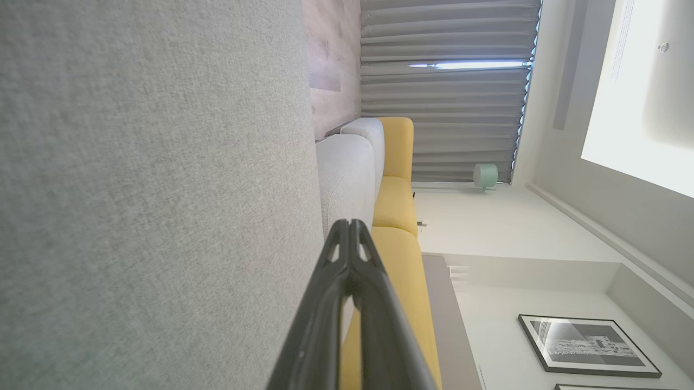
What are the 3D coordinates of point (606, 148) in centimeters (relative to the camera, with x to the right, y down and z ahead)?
(217.8, -48.9, 211.9)

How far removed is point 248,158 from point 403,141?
2.695 meters

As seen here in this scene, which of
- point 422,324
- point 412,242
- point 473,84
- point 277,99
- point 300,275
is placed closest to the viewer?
point 277,99

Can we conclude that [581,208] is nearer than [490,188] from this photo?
Yes

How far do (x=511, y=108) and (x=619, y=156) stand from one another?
4.756 feet

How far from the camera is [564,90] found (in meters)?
2.723

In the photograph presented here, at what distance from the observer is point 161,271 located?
133 millimetres

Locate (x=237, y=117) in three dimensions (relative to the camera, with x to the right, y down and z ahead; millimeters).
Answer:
(-79, -65, 191)

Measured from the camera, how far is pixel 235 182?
189 millimetres

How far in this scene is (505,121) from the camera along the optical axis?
127.99 inches

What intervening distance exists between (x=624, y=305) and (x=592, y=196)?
1.026m

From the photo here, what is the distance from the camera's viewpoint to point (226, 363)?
184 mm

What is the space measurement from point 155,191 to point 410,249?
149.5cm

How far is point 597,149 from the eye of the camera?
2217 millimetres

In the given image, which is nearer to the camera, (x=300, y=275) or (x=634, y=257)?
(x=300, y=275)

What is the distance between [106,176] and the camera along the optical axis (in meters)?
0.106

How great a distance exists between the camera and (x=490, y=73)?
3102 millimetres

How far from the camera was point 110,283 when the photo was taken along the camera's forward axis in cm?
10.9

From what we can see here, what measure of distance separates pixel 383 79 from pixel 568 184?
2.389m

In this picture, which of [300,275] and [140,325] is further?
[300,275]

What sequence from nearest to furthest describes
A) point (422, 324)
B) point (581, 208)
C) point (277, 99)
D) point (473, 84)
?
point (277, 99)
point (422, 324)
point (581, 208)
point (473, 84)

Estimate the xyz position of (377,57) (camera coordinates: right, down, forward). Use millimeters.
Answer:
(373, -1849, 3255)

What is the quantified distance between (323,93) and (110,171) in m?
1.771
